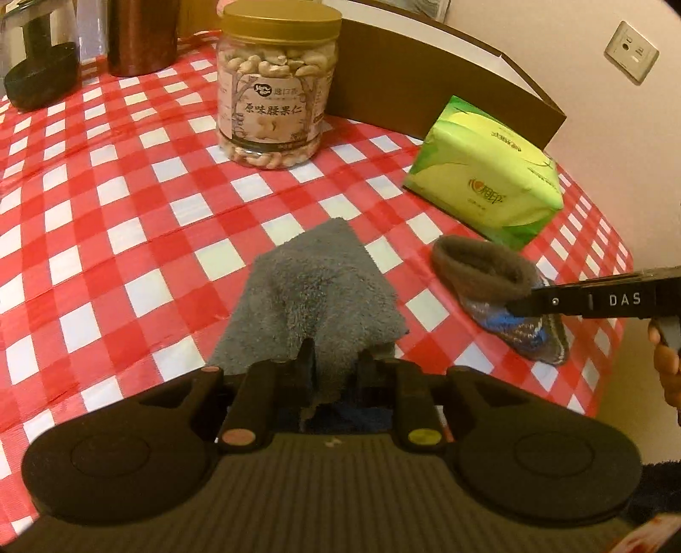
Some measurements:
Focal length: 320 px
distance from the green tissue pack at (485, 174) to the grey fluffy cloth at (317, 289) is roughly 7.4 inches
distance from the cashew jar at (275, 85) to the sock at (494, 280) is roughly 8.3 inches
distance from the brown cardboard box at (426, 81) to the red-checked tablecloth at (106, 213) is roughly 13.0 inches
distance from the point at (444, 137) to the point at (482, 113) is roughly 3.3 inches
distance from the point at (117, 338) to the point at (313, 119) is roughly 8.7 inches
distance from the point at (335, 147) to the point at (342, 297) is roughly 8.6 inches
